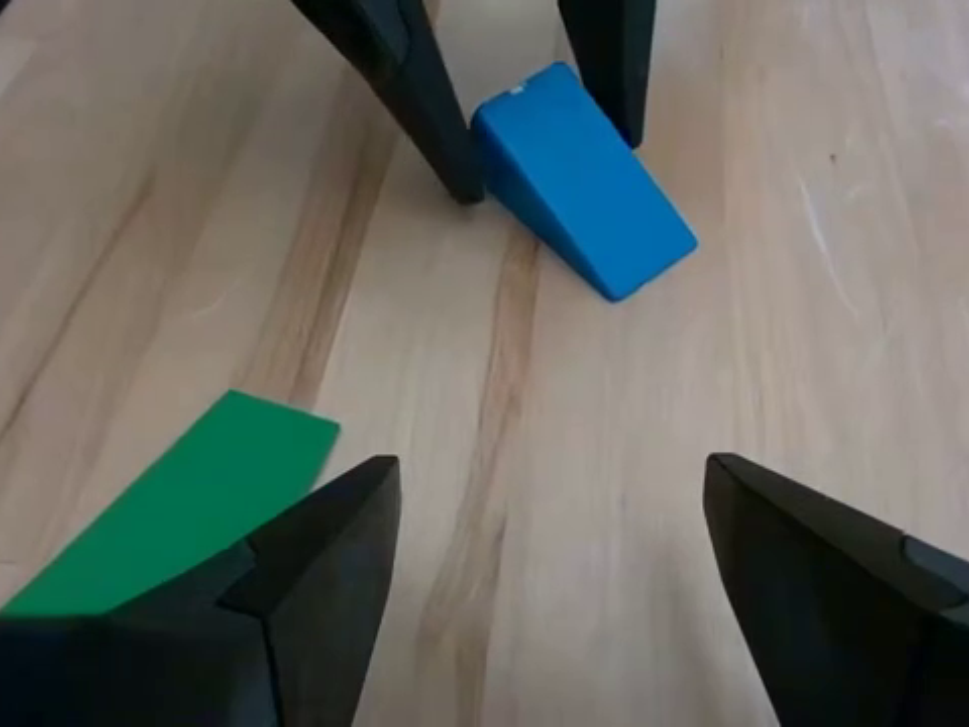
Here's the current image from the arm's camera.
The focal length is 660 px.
[request] Which direction, right or left as seen in the image, should the green block seen at (241,465) be nudged to get it closer to the blue block seen at (570,180)?
(a) right (b) left
[reply] a
[request] Which direction, left or right, in the image should the green block seen at (241,465) be carried to place it onto the blue block seen at (570,180)?
(a) right (b) left
[reply] a
